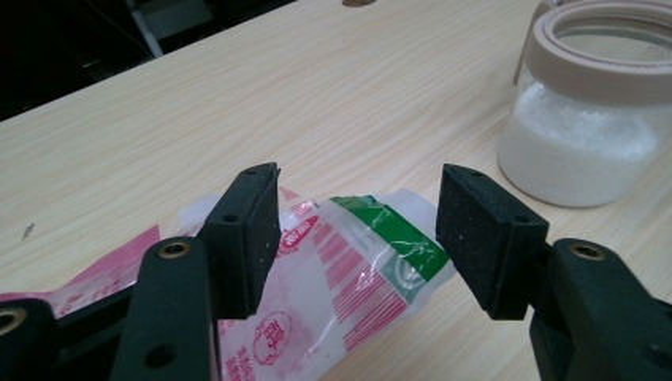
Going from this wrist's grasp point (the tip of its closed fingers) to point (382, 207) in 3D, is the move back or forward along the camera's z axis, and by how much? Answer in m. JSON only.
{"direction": "forward", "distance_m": 0.033}

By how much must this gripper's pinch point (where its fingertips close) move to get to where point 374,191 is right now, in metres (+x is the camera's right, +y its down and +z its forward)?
(0.018, -0.007, 0.128)

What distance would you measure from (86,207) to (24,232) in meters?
0.05

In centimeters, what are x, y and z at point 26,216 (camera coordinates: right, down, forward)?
(-25.0, 2.1, 27.5)

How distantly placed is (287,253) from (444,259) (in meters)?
0.08

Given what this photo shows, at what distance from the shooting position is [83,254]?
0.787 ft

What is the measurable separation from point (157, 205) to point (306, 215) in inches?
6.00

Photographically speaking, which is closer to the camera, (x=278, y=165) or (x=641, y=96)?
(x=641, y=96)

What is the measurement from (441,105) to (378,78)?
7.5cm

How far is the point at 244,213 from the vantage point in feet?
0.24

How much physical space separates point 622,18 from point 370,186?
171mm

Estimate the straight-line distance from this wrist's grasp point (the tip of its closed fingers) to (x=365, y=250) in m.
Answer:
0.03

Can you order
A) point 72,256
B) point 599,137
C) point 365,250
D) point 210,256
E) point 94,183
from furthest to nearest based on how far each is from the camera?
point 94,183 > point 72,256 > point 599,137 > point 365,250 > point 210,256

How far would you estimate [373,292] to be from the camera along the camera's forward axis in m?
0.12

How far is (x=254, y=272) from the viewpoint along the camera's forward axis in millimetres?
75

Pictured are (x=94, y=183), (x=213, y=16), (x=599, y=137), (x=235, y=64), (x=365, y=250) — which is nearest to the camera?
(x=365, y=250)

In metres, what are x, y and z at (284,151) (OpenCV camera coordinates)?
(-0.042, -0.032, 0.284)

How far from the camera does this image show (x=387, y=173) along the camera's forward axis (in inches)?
9.92

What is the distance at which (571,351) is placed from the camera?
0.06m

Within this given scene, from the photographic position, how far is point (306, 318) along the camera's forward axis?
0.13 meters

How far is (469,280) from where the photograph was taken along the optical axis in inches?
3.66

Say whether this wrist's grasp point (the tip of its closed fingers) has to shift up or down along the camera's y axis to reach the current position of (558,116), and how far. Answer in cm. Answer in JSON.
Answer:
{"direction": "up", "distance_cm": 4.6}

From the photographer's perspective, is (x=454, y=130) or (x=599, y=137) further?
(x=454, y=130)

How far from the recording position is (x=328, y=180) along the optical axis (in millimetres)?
255

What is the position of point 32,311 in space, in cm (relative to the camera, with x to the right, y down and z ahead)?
(-4.9, 1.9, 5.5)

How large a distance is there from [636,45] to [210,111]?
32.7 cm

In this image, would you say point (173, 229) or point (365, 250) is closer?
point (365, 250)
